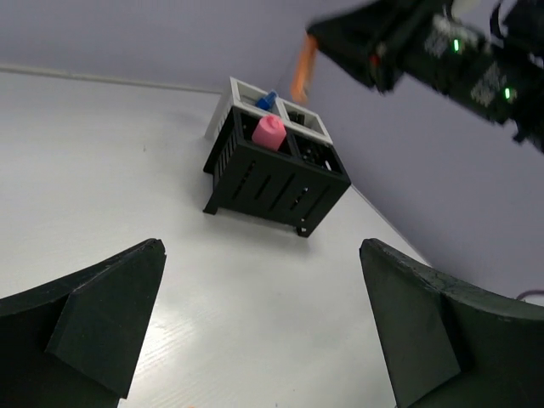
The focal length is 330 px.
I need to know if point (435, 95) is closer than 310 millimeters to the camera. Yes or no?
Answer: No
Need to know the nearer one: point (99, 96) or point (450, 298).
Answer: Point (450, 298)
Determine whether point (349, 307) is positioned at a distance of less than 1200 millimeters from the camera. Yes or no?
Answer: Yes
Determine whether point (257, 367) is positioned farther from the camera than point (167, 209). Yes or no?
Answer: No
